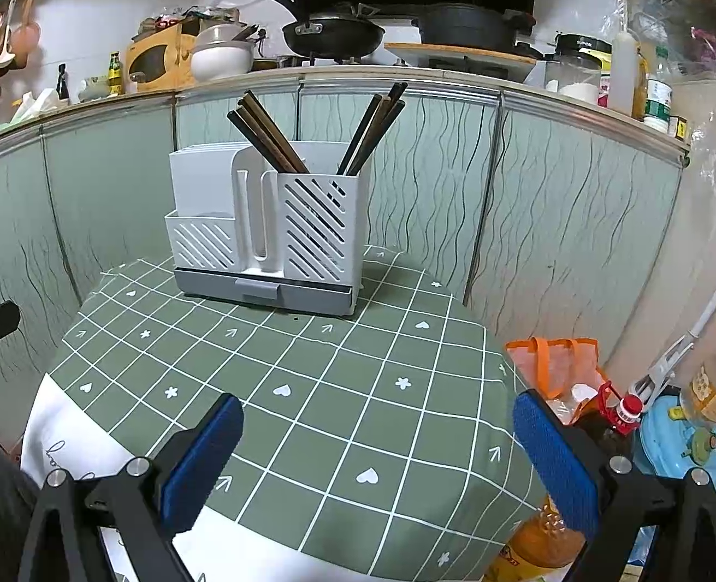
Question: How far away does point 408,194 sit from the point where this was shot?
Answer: 71.5 cm

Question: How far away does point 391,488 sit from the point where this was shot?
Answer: 21.1 cm

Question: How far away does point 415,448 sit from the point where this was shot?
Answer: 24.1 cm

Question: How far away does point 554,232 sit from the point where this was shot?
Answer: 61.7 cm

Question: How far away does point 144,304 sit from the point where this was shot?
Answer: 38.6 cm

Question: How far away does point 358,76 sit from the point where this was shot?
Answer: 62.5 cm

